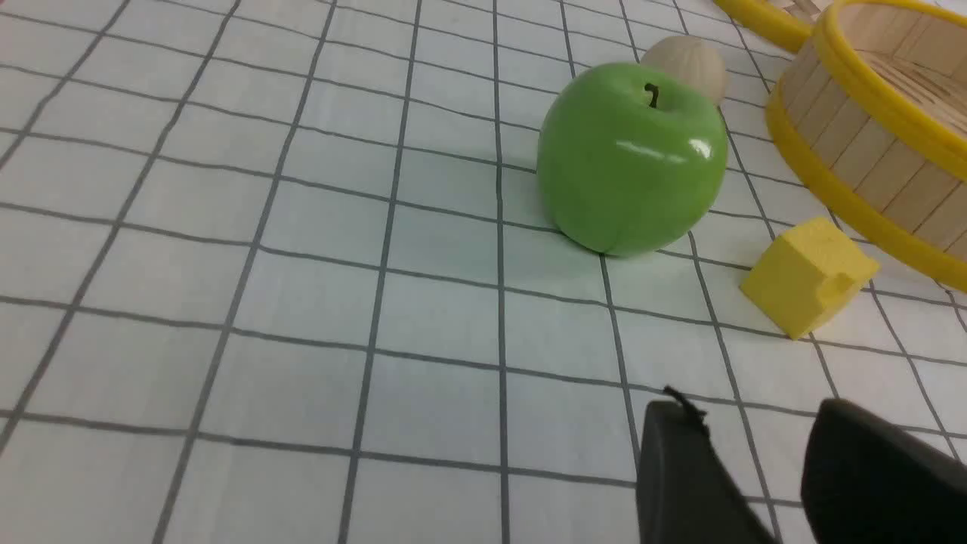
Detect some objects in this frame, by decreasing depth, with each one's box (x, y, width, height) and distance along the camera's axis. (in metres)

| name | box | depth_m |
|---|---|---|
| beige round object | [641, 36, 87, 69] | 0.396 |
| yellow wooden basket | [766, 0, 201, 291] | 0.357 |
| yellow block | [741, 217, 138, 122] | 0.286 |
| green apple | [537, 63, 191, 192] | 0.263 |

